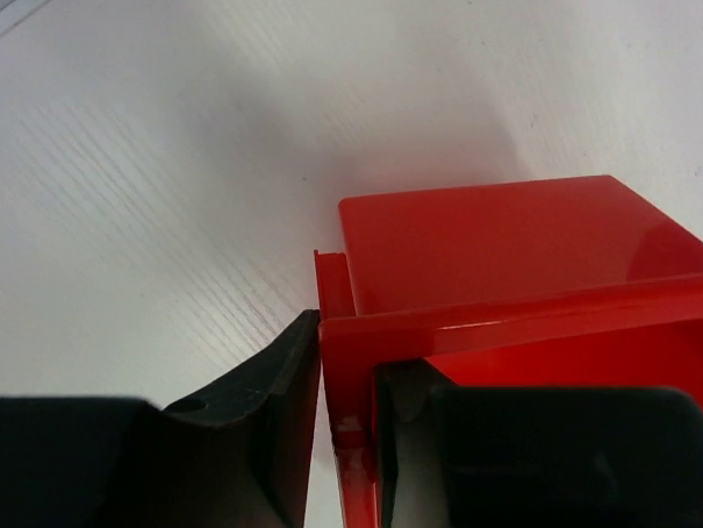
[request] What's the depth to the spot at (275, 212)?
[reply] Around 206 millimetres.
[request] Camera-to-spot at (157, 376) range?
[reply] Around 220 millimetres.
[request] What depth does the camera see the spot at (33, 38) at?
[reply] Around 171 millimetres.
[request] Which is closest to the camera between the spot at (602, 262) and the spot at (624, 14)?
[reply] The spot at (602, 262).
